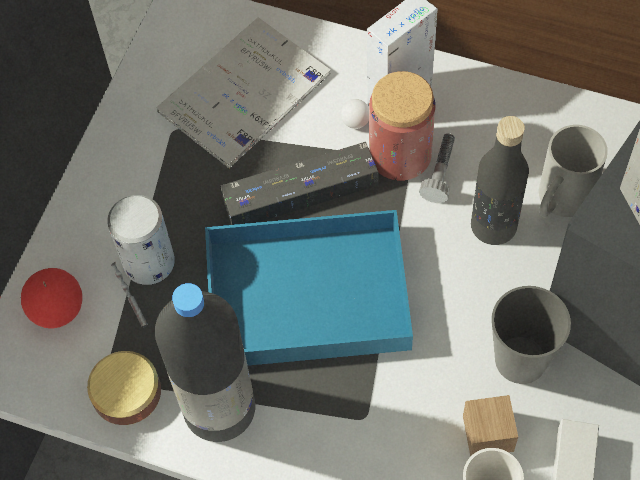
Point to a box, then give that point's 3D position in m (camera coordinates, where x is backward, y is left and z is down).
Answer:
[300, 185], at (-1.679, 0.025, -0.070)

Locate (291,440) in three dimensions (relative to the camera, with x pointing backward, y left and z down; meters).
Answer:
(-1.560, 0.034, 0.239)

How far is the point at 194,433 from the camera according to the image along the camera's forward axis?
5.131 feet

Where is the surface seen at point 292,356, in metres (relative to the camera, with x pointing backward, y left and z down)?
(-1.592, 0.033, 0.142)

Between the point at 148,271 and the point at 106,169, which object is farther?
the point at 106,169

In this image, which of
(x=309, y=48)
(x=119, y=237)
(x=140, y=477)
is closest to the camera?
(x=119, y=237)

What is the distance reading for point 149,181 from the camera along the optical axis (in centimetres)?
173.4

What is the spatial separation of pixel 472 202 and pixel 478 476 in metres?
0.382

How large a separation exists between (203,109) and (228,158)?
0.086 metres

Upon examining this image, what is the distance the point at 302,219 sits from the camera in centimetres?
164.9

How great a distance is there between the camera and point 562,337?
151.0 centimetres

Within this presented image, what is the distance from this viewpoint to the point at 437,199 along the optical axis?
1694mm

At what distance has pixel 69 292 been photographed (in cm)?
159.6

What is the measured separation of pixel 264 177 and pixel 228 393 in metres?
0.350

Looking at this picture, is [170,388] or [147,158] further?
[147,158]

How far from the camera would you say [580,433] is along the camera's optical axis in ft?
4.970

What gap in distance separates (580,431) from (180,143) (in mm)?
649

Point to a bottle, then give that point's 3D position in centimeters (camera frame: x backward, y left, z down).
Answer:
(500, 185), at (-154.5, -21.3, -6.4)

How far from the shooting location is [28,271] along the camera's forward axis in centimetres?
167.7
